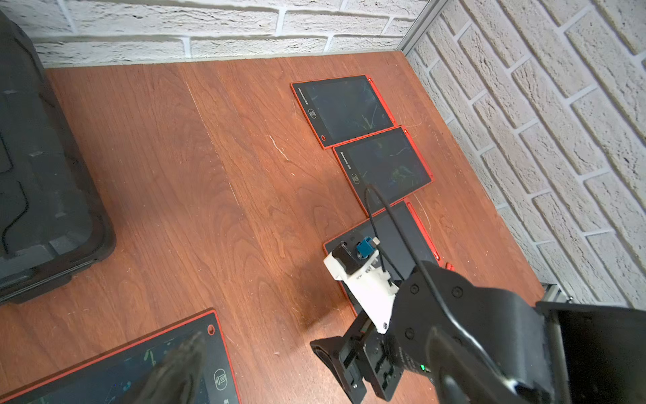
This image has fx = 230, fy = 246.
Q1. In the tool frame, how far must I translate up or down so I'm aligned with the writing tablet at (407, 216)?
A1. 12.8 cm down

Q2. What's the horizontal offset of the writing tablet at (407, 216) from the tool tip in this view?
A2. 17.4 cm right

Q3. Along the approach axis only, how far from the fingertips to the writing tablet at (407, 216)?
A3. 32.7 cm

